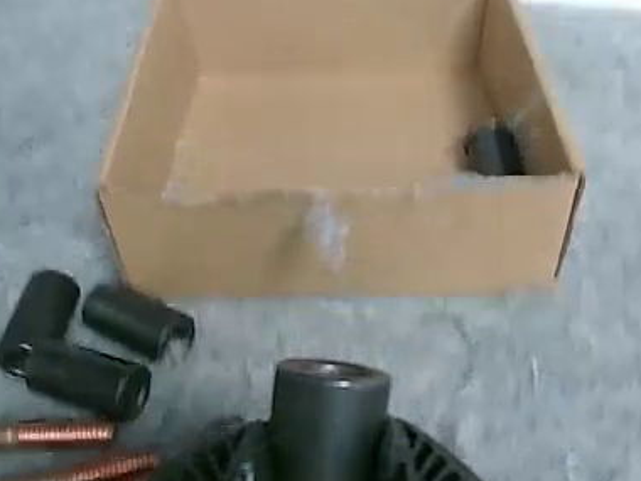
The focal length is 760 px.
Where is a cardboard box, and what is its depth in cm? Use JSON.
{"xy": [284, 157], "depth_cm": 32.4}
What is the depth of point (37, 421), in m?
0.228
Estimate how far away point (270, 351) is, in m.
0.252
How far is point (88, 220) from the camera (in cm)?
30.0
